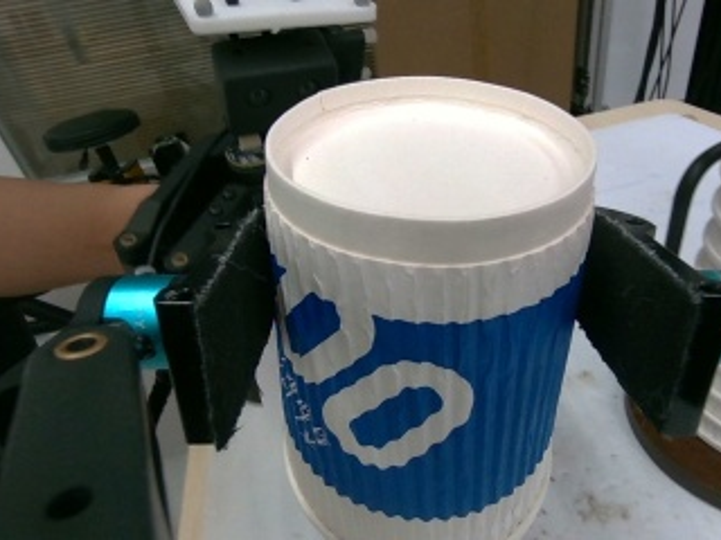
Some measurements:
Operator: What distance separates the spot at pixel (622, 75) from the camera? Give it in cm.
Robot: 188.0 cm
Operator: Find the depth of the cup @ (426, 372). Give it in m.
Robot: 0.080 m
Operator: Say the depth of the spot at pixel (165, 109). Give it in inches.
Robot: 87.0 in
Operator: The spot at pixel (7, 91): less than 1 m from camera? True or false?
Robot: False
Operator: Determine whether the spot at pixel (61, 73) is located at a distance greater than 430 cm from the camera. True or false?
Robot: False
